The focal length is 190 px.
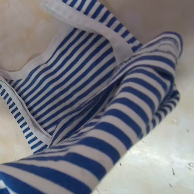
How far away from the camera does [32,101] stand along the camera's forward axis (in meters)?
0.284

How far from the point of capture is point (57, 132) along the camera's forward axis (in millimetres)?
268

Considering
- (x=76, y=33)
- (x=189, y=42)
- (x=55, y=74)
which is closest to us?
(x=189, y=42)

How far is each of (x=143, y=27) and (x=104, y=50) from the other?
0.042 m

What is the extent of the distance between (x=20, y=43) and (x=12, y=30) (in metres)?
0.026

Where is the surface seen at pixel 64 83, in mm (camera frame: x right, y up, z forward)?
(-43, 17, 252)

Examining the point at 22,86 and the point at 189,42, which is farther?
the point at 22,86

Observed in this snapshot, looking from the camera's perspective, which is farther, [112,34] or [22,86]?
[22,86]

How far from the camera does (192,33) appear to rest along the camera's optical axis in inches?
7.59

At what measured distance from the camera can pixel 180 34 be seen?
0.196 metres

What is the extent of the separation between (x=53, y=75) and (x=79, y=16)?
78 mm

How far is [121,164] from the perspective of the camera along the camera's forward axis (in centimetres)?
24.3

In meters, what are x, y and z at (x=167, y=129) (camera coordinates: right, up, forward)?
(0.062, -0.030, 0.216)

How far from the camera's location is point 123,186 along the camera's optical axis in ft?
0.811

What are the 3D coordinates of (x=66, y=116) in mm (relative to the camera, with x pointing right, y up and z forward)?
(-42, -24, 258)

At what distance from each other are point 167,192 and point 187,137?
60 mm

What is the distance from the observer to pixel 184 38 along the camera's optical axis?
0.642 ft

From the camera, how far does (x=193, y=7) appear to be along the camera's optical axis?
0.189 m

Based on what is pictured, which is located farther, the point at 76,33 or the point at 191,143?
the point at 76,33

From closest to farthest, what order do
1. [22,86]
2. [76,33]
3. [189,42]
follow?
[189,42] → [76,33] → [22,86]

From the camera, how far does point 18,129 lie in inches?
12.22

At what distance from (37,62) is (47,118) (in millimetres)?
77

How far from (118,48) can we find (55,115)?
118mm
